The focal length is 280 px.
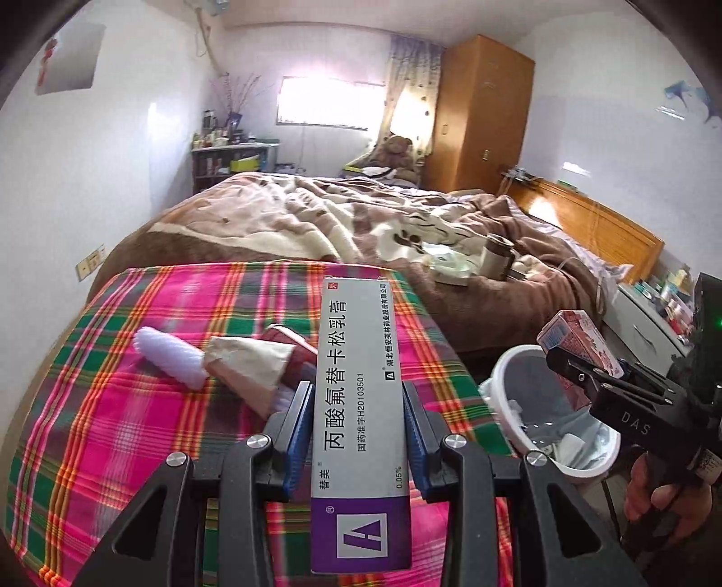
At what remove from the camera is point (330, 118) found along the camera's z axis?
212.2cm

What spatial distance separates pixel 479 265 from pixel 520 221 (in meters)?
0.664

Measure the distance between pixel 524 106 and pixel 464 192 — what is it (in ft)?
3.299

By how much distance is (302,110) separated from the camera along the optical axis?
203.4 cm

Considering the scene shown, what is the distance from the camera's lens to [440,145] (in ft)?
6.678

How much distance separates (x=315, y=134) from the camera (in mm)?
2199

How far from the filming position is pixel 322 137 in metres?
2.228

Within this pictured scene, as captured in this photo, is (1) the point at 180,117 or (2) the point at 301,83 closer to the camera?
(1) the point at 180,117

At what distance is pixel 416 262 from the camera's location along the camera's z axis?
2.400 ft

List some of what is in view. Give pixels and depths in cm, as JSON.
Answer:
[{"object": "plaid tabletop", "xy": [136, 407], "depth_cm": 20.7}]

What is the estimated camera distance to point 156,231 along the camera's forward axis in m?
0.564

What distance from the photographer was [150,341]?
0.244 metres

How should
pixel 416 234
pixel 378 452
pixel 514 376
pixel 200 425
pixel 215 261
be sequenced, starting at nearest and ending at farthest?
pixel 378 452 → pixel 200 425 → pixel 514 376 → pixel 215 261 → pixel 416 234

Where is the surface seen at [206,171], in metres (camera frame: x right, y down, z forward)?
(-1.315, -1.258, 1.912)

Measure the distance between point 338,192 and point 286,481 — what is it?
4.290 ft

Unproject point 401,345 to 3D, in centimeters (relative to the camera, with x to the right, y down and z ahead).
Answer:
(5.5, 3.6, 35.0)

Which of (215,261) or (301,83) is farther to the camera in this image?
(301,83)

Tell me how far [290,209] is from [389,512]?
40.37 inches
